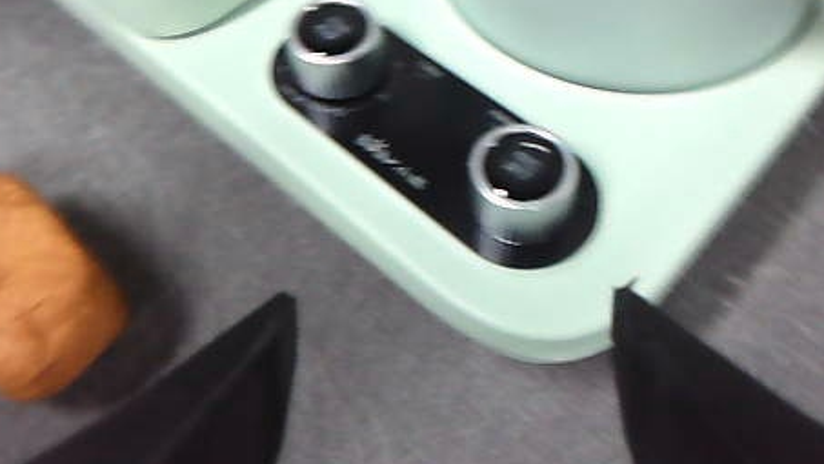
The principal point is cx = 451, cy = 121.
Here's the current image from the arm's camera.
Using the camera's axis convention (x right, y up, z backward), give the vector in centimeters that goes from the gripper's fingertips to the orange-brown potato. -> (-13.9, -2.1, -13.7)
